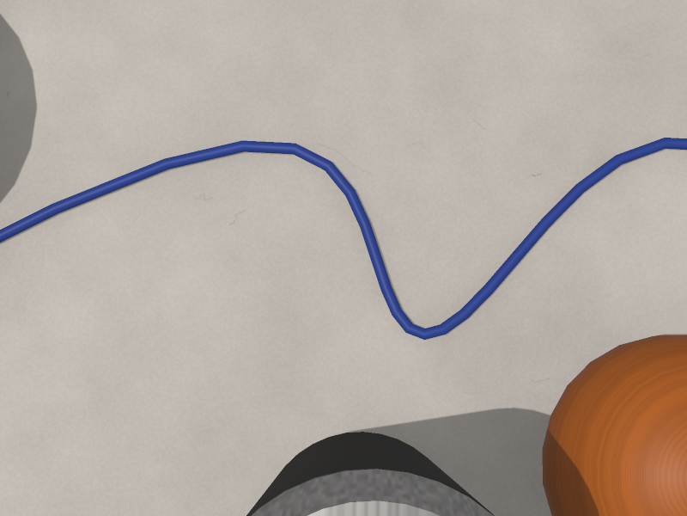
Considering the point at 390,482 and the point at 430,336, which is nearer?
the point at 390,482

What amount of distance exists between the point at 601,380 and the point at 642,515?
32 mm

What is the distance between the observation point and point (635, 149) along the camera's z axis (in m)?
0.28

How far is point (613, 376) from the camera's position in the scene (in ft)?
0.77

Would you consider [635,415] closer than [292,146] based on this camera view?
Yes

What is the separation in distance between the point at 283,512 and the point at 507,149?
165 mm

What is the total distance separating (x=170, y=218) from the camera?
28.5cm

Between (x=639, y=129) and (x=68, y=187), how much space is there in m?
0.16

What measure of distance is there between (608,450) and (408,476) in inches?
3.65

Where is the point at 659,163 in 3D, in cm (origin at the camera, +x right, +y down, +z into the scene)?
(8.8, -2.6, 28.6)

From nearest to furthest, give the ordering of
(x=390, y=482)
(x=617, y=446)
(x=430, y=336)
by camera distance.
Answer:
(x=390, y=482) → (x=617, y=446) → (x=430, y=336)

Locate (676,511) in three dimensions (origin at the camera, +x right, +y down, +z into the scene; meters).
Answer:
(0.071, 0.054, 0.218)

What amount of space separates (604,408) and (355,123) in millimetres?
107

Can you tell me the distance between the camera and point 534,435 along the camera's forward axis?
27.7cm

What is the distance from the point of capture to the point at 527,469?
276 mm

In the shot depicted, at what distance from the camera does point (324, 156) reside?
287 mm

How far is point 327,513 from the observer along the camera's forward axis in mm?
144

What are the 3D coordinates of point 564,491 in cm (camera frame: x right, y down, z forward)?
(5.1, 5.3, 23.5)

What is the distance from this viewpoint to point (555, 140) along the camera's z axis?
11.30 inches

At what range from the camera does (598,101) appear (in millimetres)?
288

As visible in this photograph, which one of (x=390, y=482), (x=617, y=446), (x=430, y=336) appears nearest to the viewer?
(x=390, y=482)

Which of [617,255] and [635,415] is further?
[617,255]

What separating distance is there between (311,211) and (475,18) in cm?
7.2
